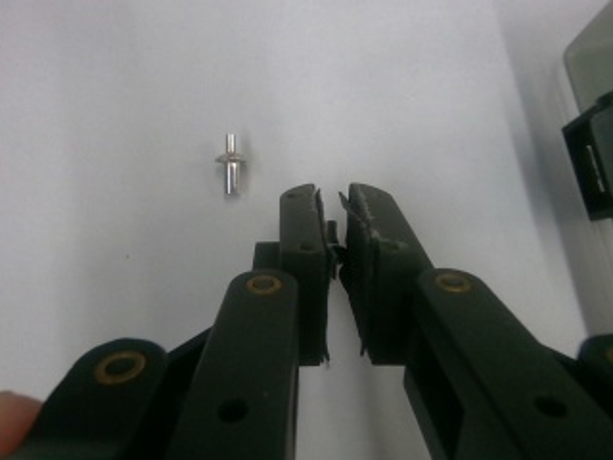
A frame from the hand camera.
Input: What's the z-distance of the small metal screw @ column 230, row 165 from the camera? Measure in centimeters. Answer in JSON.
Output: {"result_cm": 11.9}
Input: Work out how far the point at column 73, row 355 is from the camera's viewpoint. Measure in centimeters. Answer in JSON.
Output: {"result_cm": 12.0}
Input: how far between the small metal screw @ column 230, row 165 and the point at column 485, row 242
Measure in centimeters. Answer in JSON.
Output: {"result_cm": 7.5}
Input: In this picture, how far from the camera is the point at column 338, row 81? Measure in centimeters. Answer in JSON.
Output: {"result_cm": 12.5}
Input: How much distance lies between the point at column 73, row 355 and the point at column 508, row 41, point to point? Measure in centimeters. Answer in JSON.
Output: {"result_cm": 15.8}
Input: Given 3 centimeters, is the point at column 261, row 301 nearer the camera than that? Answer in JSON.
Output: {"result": false}
